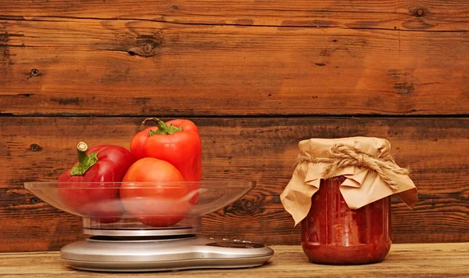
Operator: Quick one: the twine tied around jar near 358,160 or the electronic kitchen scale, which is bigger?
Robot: the electronic kitchen scale
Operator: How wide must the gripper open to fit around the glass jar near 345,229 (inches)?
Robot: 3.7 inches
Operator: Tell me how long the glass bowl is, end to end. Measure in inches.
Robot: 9.5 inches
